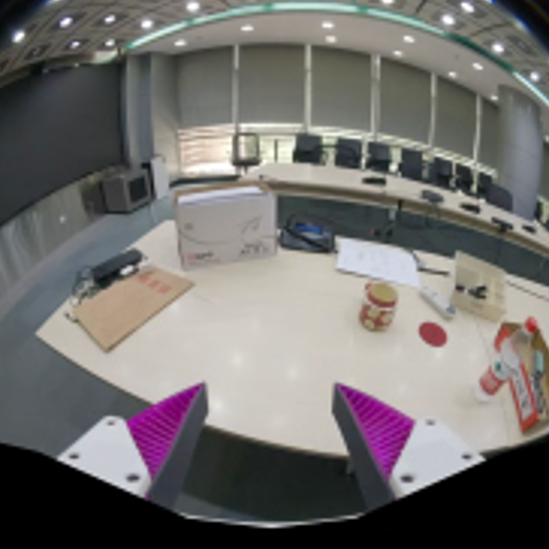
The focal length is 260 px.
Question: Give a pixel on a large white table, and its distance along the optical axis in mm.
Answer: (x=251, y=330), 612 mm

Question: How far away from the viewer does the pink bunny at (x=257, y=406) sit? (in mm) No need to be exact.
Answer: I don't see any pink bunny in this image.

